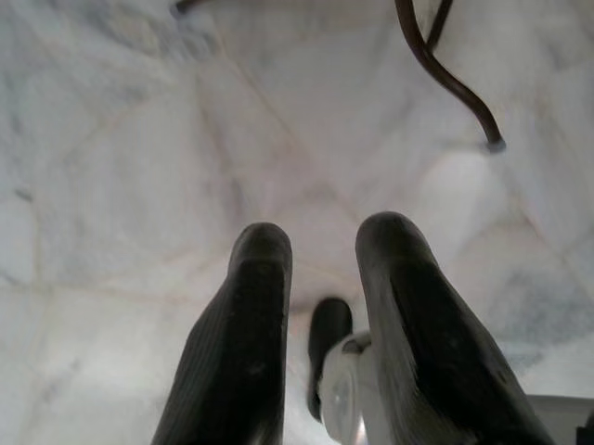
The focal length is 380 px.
Q1. Depth reading at pixel 525,332 in m? Just the number.
A1. 0.653

Q2. Tell me the distance between pixel 303,320 and pixel 270,163. (Unit: m) Just the number.
A2. 0.279

Q3. Is pixel 303,320 more than 0.4 meters from where the picture was taken? (yes/no)
A3. Yes.

Q4. what is distance between pixel 538,214 and pixel 335,249
(Unit: m) Just the number.
A4. 0.377

Q5. How much distance separates the camera from pixel 70,183 in m? Just the number.
A5. 0.653

Q6. depth from camera for pixel 135,17
(Unit: m) Just the number.
A6. 0.691

